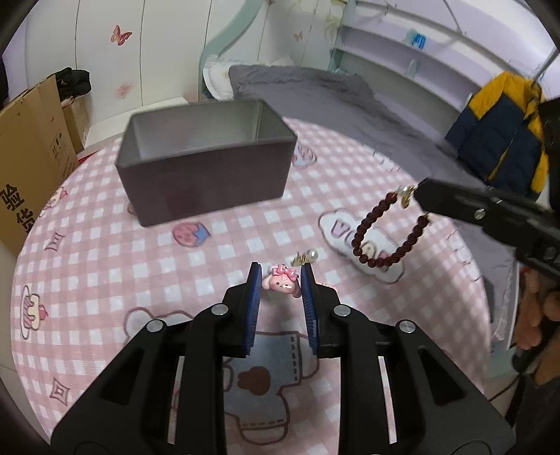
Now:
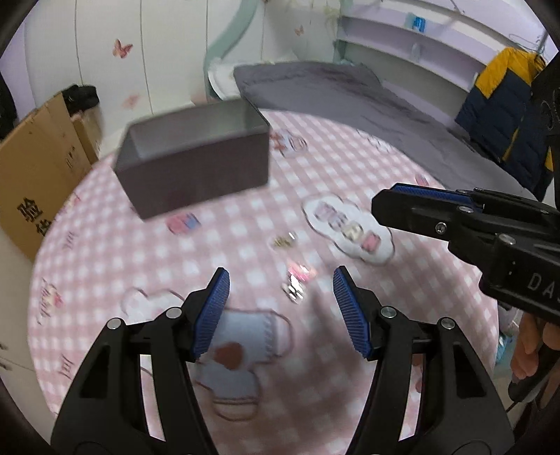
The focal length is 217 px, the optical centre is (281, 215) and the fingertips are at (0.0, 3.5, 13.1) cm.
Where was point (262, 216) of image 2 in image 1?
[279, 231]
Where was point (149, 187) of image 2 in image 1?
[157, 190]
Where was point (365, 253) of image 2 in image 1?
[379, 272]
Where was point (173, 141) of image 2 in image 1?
[180, 139]
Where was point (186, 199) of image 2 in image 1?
[194, 206]
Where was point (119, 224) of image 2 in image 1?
[115, 229]
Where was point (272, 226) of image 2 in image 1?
[290, 242]
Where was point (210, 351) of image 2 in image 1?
[234, 378]
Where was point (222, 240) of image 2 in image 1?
[237, 255]
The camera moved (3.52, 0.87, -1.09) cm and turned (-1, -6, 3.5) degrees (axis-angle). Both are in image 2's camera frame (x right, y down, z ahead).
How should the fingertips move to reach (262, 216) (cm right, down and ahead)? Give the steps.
Match in image 1: (279, 231)
Lens distortion: small
Without the rotation = (279, 231) rotated by (1, 6, -3.5) degrees = (303, 227)
Parallax in x = 303 − 262 = 41 px
Pixels from centre = 303 − 281 = 22 px
Depth = (focal length × move right − pixels from centre × move ahead) / parallax = (217 × 3.52 − 22 × (-1.09)) / 41 = (763.84 − (-23.98)) / 41 = 787.82 / 41 = 19.2 cm
Right of the camera = (x − centre x) × depth / focal length = (262 − 281) × 19.2 / 217 = -1.7 cm
Down from the camera = (y − centre y) × depth / focal length = (216 − 215) × 19.2 / 217 = 0.1 cm
From the fingertips = (right, down, depth) − fingertips = (-1.7, 0.1, 19.2) − (0.0, 3.5, 13.1) = (-1.7, -3.4, 6.1) cm
Between the fingers? no
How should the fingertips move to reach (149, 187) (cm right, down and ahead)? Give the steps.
Match in image 1: (157, 190)
Lens distortion: too large to triangulate
Estimated depth ≈ 16.1 cm
Right of the camera ≈ -11.4 cm
Down from the camera ≈ -2.4 cm
From the fingertips = (right, down, depth) − fingertips = (-11.4, -2.4, 16.1) − (0.0, 3.5, 13.1) = (-11.4, -5.9, 3.0) cm
Between the fingers? no
